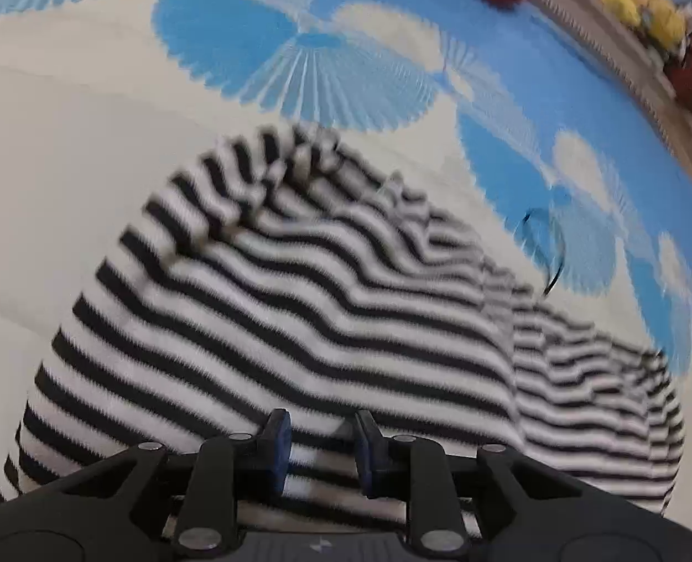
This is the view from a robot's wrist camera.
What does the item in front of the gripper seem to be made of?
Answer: It seems to be made of soft, knitted fabric.
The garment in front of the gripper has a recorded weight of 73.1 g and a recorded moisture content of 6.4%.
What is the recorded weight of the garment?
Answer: The garment's recorded weight is 73.1 g.
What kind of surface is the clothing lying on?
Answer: It is lying on a pale sheet or cover with a blue fan-like pattern.
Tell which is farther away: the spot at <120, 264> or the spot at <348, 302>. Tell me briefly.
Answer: I think the spot at <348, 302>.
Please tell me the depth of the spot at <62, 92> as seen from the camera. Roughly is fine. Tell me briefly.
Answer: It's about 20 cm away.
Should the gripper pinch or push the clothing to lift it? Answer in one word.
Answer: Pinch
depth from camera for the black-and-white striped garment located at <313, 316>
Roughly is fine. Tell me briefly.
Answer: That's 16 cm.
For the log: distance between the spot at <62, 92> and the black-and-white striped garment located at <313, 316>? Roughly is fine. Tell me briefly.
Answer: Around 22 cm, point to point.
